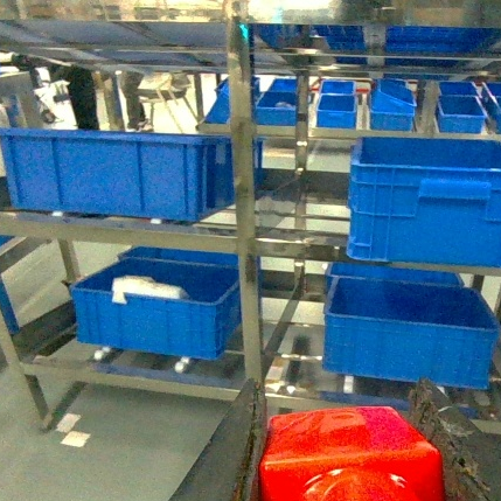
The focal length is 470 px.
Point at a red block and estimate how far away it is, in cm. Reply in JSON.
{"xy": [352, 481], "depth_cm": 7.4}
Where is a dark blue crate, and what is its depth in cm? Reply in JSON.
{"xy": [193, 327], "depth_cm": 122.0}
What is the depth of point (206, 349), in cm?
124.3
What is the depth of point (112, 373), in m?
1.21
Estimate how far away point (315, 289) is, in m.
1.80
